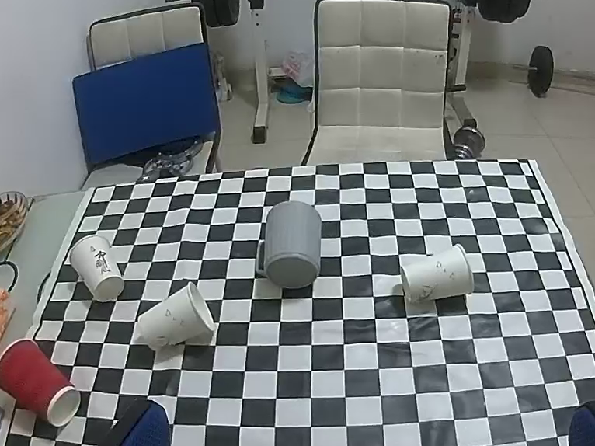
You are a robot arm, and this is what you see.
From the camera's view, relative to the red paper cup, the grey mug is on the right.
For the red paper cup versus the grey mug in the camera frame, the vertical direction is down.
